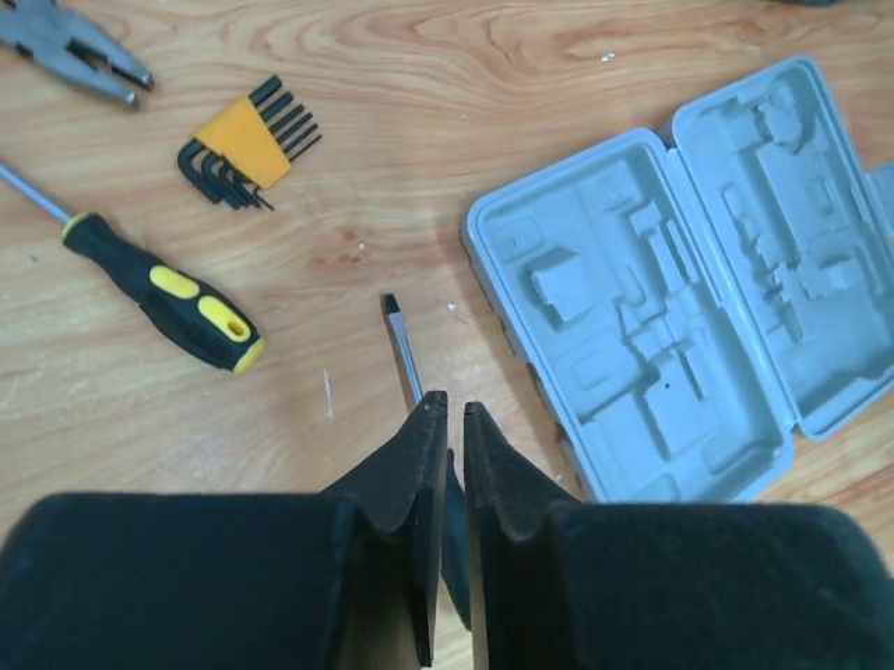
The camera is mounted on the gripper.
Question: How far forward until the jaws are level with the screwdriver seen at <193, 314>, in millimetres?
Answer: 56 mm

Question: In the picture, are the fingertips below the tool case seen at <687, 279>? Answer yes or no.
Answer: Yes

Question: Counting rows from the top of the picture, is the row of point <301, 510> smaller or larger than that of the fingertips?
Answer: Larger

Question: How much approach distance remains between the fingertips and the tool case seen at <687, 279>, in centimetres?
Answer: 13.3 cm

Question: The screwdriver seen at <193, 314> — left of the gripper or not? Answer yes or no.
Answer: Yes

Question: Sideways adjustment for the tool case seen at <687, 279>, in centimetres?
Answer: 12.2 cm to the right

